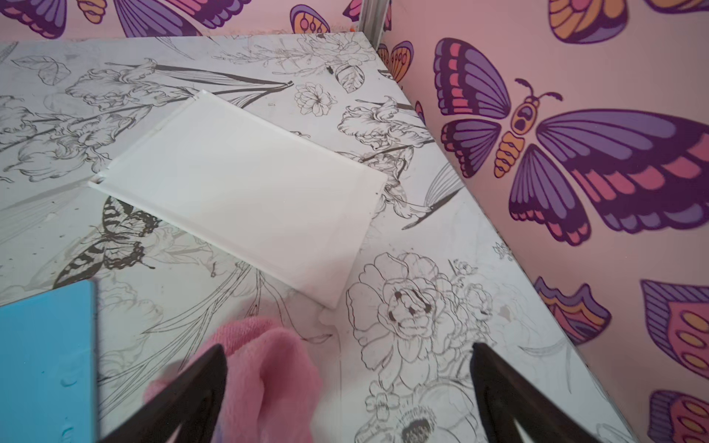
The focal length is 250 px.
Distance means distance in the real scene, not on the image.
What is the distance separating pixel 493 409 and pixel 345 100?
1.135 ft

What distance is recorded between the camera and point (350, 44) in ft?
1.396

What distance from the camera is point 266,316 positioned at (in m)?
0.203

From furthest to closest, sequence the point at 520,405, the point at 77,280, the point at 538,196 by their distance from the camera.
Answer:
the point at 538,196 → the point at 77,280 → the point at 520,405

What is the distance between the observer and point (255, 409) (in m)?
0.134

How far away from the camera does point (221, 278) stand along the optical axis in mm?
212

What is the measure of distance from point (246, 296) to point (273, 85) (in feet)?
0.881

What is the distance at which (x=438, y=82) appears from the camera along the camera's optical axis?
371 millimetres

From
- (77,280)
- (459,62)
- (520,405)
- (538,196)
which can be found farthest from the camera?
(459,62)

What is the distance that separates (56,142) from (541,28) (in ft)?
1.593

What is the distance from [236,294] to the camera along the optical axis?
0.680 feet

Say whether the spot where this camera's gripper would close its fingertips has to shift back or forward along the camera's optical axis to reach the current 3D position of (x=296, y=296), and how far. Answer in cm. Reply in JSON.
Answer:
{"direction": "forward", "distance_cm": 11.9}

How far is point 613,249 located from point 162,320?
38.5cm

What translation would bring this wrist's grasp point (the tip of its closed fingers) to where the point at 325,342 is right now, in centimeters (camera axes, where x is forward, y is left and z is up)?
(10.5, 1.9, -4.3)

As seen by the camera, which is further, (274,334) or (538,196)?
(538,196)

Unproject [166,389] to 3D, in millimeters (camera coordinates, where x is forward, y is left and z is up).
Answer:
(72, 53, -46)

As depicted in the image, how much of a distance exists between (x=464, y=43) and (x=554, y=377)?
35.2cm

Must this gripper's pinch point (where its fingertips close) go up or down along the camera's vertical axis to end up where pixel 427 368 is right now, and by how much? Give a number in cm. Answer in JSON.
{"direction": "down", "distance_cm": 6.4}

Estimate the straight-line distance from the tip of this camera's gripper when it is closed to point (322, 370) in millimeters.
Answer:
114

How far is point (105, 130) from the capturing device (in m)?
0.264

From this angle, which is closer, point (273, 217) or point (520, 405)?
point (520, 405)

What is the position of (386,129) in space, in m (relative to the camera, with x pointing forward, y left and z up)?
(0.335, -0.052, 0.112)

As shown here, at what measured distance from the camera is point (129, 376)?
0.172 m

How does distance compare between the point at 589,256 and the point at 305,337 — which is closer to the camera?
the point at 305,337

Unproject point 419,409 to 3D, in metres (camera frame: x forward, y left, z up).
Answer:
(0.188, -0.054, -0.136)

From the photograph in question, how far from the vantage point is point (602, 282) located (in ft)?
0.777

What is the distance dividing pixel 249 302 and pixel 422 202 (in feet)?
0.660
